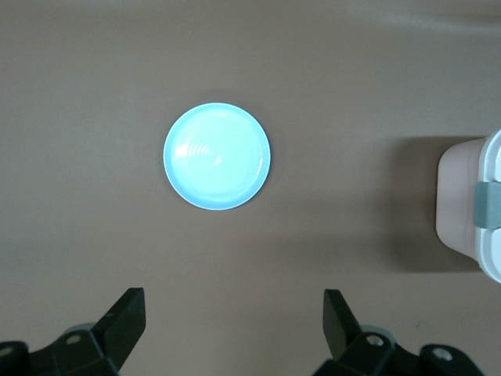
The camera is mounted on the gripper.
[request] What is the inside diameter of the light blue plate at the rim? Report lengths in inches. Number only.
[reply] 6.8
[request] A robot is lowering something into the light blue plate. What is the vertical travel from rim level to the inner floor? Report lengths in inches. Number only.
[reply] 0.4
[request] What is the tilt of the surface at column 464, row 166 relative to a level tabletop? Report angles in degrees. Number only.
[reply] 79
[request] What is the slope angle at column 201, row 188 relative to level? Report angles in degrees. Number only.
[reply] 3
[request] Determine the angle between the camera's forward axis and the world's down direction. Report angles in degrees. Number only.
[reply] 4
